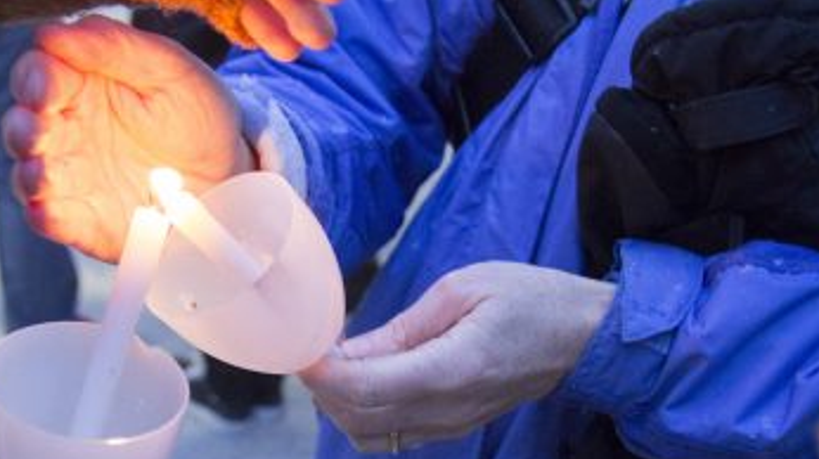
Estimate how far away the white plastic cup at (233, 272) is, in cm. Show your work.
Edge pixels: (255, 171), (255, 372)
True span ~ 12.0 cm
Span in the image = 372 - 171 = 201 px
Focal length ~ 1210 px
Distance = focal length * true span / span in the image = 1210 * 12.0 / 201 = 72.2 cm
